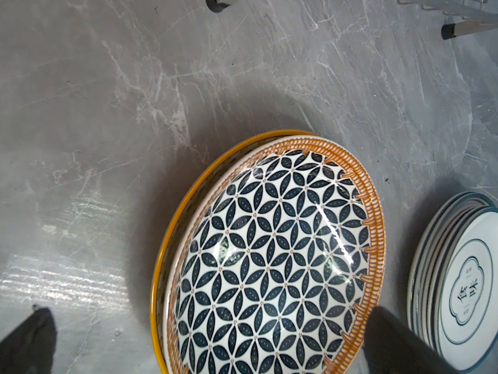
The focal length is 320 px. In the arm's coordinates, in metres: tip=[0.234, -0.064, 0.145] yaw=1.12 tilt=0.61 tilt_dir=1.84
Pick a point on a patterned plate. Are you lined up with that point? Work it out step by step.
Patterned plate: pixel (276, 284)
Going straight down, the gripper lands at: (112, 210)
Offset right in the picture ~ 0.131 m
Offset up in the picture ~ -0.072 m
Picture right, in the arm's axes = (cos(yaw), sin(yaw)) = (cos(1.12), sin(1.12)) = (0.436, 0.900)
Picture up, in the arm's axes = (-sin(yaw), cos(yaw)) = (-0.900, 0.436)
Move = offset right * picture right + offset up * picture up = 0.131 * (0.436, 0.900) + (-0.072) * (-0.900, 0.436) = (0.122, 0.087) m
New position = tip + move = (0.234, -0.064) + (0.122, 0.087) = (0.356, 0.023) m
Distance to move = sqrt(0.122**2 + 0.087**2) = 0.150 m
Lined up (within 0.02 m)? 0.150 >= 0.02, so no
